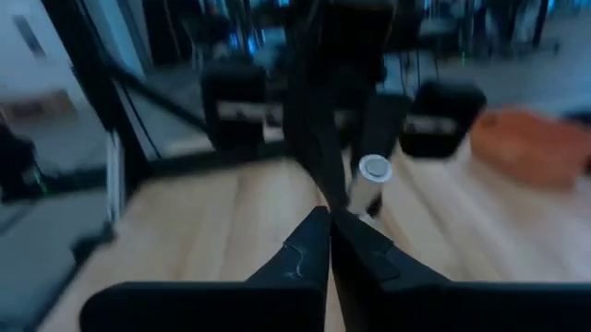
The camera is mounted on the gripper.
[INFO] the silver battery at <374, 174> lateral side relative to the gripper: right
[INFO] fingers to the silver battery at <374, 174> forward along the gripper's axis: 3.1 centimeters
